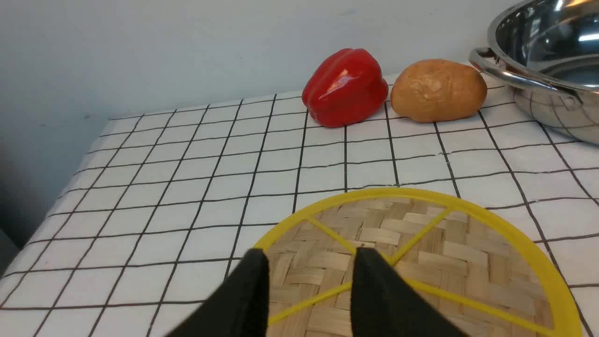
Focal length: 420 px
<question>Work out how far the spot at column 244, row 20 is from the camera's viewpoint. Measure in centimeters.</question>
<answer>50.9</answer>
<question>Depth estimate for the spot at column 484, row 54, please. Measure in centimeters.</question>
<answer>39.0</answer>
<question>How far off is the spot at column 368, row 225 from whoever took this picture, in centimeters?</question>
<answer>29.9</answer>
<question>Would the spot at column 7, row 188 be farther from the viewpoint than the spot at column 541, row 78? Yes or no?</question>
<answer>Yes.</answer>
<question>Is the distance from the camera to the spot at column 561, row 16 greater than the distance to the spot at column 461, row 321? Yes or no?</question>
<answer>Yes.</answer>
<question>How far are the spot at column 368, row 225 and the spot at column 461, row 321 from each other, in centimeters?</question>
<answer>9.1</answer>
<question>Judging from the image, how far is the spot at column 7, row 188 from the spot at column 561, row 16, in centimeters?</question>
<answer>81.7</answer>
